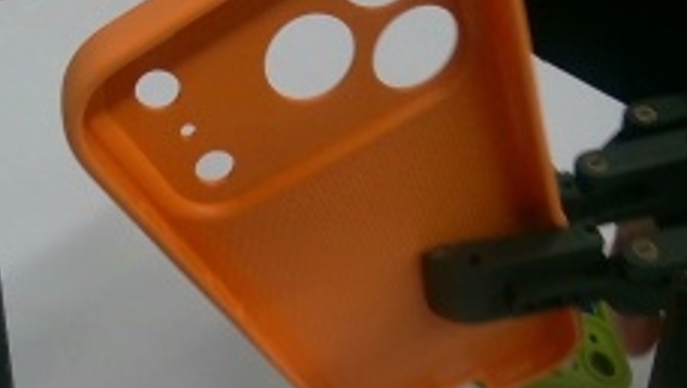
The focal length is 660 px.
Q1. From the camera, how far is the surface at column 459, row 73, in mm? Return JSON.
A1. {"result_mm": 132}

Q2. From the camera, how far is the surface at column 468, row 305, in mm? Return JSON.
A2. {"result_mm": 158}

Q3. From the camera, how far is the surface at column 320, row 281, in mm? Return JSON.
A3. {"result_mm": 154}

